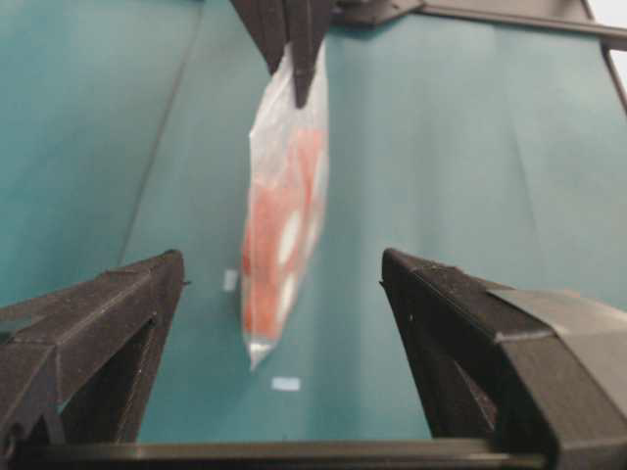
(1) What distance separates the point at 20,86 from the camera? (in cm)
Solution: It's 59.2 cm away.
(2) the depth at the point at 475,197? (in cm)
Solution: That's 54.6 cm.
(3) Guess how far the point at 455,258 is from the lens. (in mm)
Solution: I'd estimate 500 mm.
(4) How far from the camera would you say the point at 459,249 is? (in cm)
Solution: 50.6 cm, roughly.
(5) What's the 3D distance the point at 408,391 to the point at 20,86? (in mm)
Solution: Roughly 453 mm.
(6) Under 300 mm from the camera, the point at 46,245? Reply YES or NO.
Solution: NO
